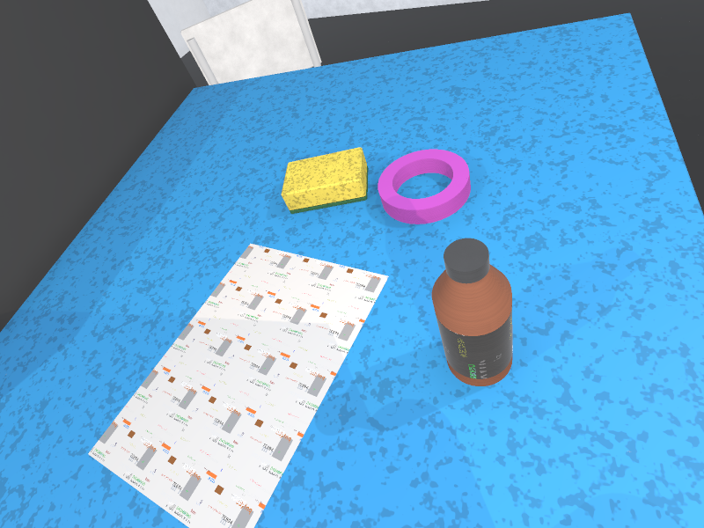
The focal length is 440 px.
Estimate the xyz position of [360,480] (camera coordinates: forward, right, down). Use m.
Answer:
(0.364, 0.007, 0.179)

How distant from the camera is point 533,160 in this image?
1.803 ft

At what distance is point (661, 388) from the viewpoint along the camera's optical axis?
34.7 centimetres

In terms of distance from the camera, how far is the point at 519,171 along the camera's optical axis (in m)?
0.54

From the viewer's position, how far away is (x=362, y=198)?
58.5 cm

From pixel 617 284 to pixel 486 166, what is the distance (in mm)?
224

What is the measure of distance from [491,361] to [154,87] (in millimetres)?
859

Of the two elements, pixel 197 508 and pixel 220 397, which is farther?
pixel 220 397

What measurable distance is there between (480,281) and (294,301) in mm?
260

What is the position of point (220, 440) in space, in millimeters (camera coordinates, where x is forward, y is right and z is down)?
(422, -126, 169)

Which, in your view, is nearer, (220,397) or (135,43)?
(220,397)

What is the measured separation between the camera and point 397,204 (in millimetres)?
530

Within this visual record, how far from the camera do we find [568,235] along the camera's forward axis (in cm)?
46.3

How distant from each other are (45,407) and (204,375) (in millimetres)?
203

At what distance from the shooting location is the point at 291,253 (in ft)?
1.84

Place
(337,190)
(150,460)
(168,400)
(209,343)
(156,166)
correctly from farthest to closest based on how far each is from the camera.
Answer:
1. (156,166)
2. (337,190)
3. (209,343)
4. (168,400)
5. (150,460)

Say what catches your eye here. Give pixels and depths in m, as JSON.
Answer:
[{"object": "bottle", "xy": [473, 314], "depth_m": 0.310}, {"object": "sponge", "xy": [326, 181], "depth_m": 0.577}]

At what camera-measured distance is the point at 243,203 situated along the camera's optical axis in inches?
25.99
